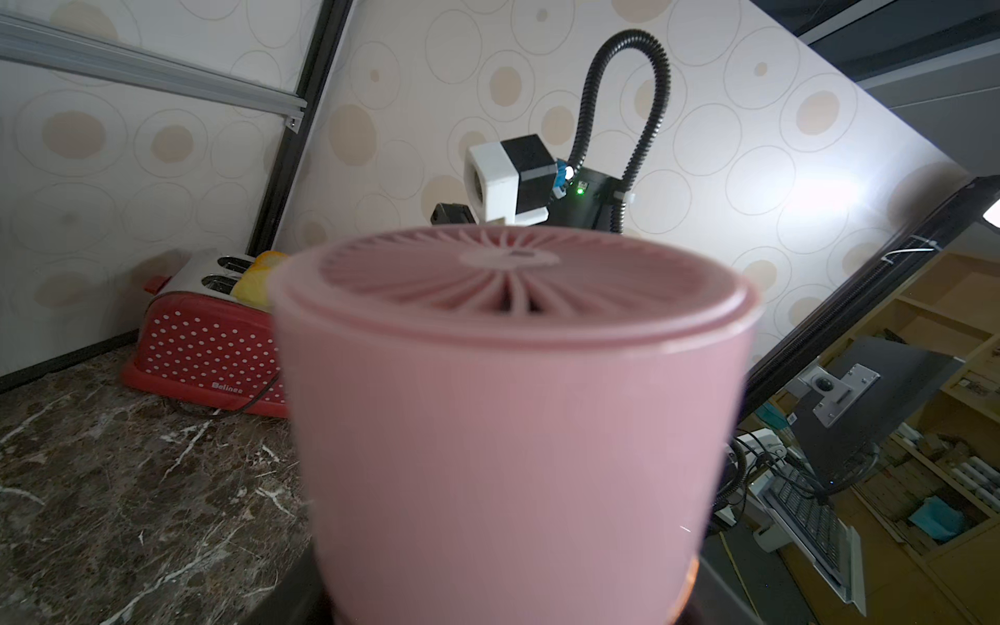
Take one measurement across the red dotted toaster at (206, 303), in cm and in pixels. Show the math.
True size ≈ 24.3 cm
Edge pixels: (203, 405), (209, 249)
Size in the image = √((209 - 203)² + (405 - 249)²) = 156 px
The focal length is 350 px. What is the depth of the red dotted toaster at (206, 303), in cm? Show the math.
Depth = focal length × true size / size in the image = 350 × 24.3 / 156 = 54.5 cm
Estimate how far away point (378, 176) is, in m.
0.717
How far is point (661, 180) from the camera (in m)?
0.627
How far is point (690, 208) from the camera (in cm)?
63.2
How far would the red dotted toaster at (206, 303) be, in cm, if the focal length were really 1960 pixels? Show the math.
Depth = focal length × true size / size in the image = 1960 × 24.3 / 156 = 305.3 cm
